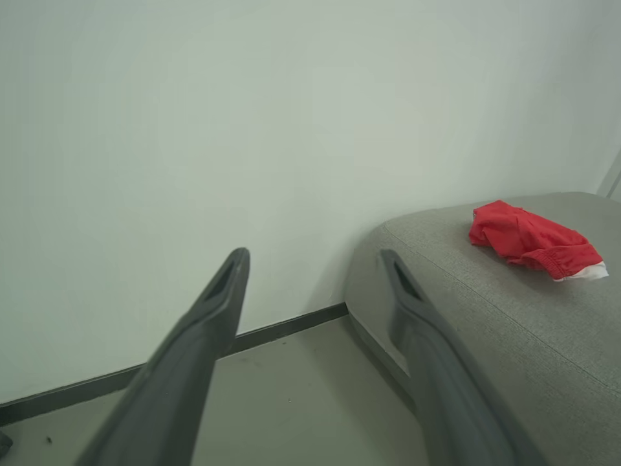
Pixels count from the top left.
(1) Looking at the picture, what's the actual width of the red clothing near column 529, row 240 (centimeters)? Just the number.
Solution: 8.4
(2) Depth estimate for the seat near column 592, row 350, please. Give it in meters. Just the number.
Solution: 0.401
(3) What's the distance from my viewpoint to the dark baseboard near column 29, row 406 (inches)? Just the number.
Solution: 20.6
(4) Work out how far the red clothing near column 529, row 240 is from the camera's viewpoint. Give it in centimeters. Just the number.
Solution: 48.5
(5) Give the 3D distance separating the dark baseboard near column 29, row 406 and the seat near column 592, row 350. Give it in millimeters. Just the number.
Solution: 894
